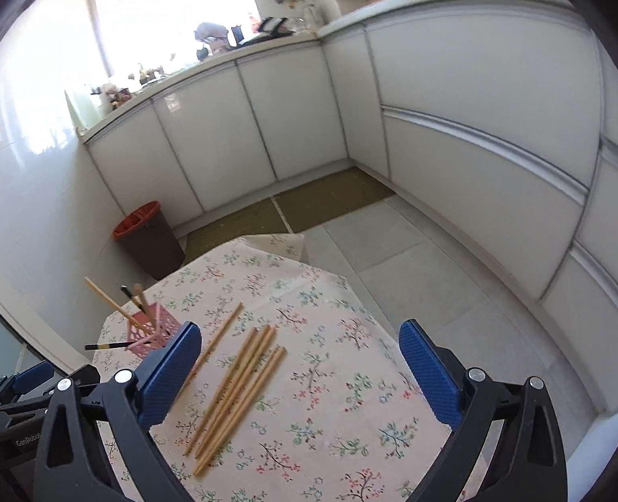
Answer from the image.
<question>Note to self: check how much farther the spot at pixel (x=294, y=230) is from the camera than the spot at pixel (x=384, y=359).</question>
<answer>around 72 centimeters</answer>
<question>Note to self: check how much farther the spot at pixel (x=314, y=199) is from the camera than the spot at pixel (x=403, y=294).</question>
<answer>around 51 centimeters</answer>
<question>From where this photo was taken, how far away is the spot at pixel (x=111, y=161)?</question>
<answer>around 83 centimeters</answer>
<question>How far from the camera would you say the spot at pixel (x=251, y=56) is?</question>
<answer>around 81 centimeters</answer>
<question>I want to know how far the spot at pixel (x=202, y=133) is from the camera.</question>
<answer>around 95 centimeters</answer>
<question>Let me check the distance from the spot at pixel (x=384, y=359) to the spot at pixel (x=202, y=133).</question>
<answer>around 110 centimeters</answer>
